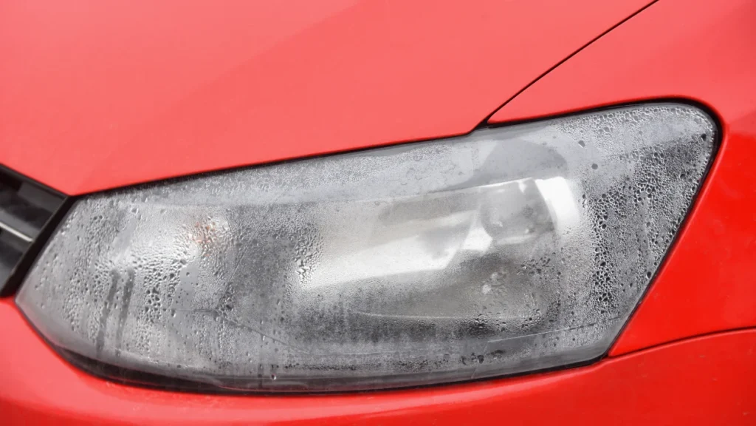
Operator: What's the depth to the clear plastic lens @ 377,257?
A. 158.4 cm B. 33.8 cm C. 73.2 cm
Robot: C.
